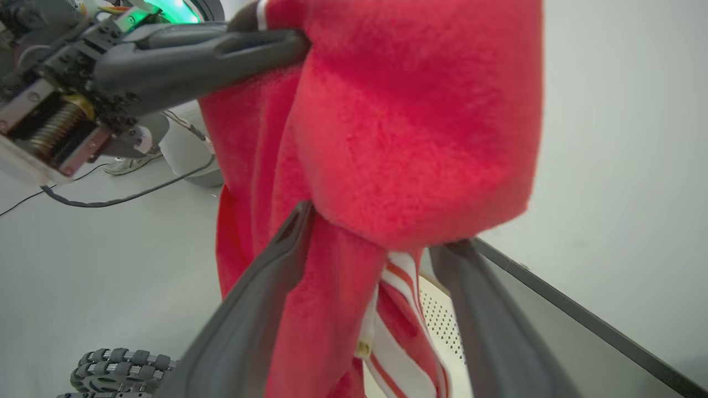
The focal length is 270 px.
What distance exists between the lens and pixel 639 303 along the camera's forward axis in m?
0.468

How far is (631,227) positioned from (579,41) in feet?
1.052

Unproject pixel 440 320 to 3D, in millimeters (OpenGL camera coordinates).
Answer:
(167, -242, -535)

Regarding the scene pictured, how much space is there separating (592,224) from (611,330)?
0.234 metres

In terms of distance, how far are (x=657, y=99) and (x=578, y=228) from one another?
26.2cm

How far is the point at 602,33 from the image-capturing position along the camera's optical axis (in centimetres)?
39.0

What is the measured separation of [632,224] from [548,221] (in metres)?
0.149

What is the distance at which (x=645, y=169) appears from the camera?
401 millimetres

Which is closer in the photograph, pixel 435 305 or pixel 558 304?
pixel 435 305

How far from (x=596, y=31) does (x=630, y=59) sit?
0.067 meters

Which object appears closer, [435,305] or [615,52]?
[615,52]

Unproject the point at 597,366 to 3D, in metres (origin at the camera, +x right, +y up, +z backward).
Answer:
(0.498, -0.348, -0.535)

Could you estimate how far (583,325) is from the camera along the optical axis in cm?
60.0

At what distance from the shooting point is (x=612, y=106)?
0.414m

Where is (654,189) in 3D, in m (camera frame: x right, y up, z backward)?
(0.460, 0.011, -0.399)

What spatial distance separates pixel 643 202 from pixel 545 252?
23.3cm

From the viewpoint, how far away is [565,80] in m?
0.461

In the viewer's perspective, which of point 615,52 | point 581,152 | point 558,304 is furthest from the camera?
point 558,304

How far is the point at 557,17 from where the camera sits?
17.15 inches

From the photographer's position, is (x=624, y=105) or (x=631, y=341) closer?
(x=624, y=105)

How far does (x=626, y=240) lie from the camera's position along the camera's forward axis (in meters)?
0.457

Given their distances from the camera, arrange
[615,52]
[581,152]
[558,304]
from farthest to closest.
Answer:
1. [558,304]
2. [581,152]
3. [615,52]

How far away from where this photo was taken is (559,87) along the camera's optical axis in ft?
1.554
